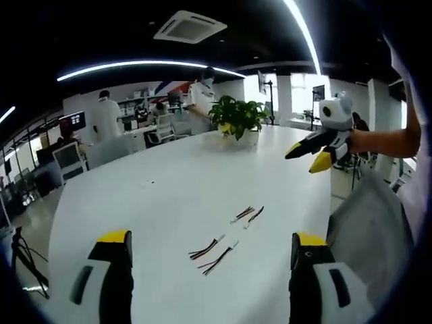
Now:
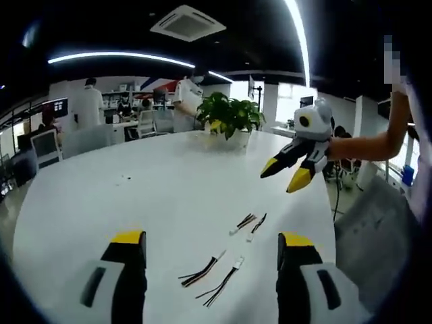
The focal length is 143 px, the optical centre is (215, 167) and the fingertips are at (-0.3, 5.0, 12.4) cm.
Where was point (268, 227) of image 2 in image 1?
[264, 218]
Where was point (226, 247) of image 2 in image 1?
[225, 232]
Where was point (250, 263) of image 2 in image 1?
[244, 245]
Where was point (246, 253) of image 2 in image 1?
[241, 237]
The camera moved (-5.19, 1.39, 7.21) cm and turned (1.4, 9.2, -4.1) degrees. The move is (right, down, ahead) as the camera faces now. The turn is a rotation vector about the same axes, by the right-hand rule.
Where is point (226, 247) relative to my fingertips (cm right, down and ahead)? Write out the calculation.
Match in image 1: (225, 232)
Lens distortion: large, but it mostly cancels out here
Without the rotation = (225, 232) rotated by (-1.4, -9.2, 4.1) degrees = (197, 236)
Disparity in x = 197 - 226 = -29 px
Pixels from centre = 197 - 215 = -18 px
Depth = (focal length * move right - pixels from centre * move ahead) / disparity = (143 * (-5.19) - (-18) * 7.21) / (-29) = (-742.17 - (-129.78)) / (-29) = -612.39 / (-29) = 21.1 cm
Right of the camera ≈ 1.8 cm
Down from the camera ≈ 13.2 cm
From the fingertips = (right, down, depth) - fingertips = (1.8, 13.2, 21.1) - (-0.3, 5.0, 12.4) = (2.1, 8.2, 8.7) cm
Is that point where the fingertips would close? no
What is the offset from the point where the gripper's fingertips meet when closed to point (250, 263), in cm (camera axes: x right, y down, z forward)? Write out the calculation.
Match in image 1: (244, 245)
Lens distortion: too large to triangulate
Depth ≈ 18.6 cm
Right of the camera ≈ 5.7 cm
Down from the camera ≈ 15.3 cm
From the fingertips = (right, down, depth) - fingertips = (5.7, 15.3, 18.6) - (-0.3, 5.0, 12.4) = (6.0, 10.3, 6.2) cm
Is that point where the fingertips would close? no
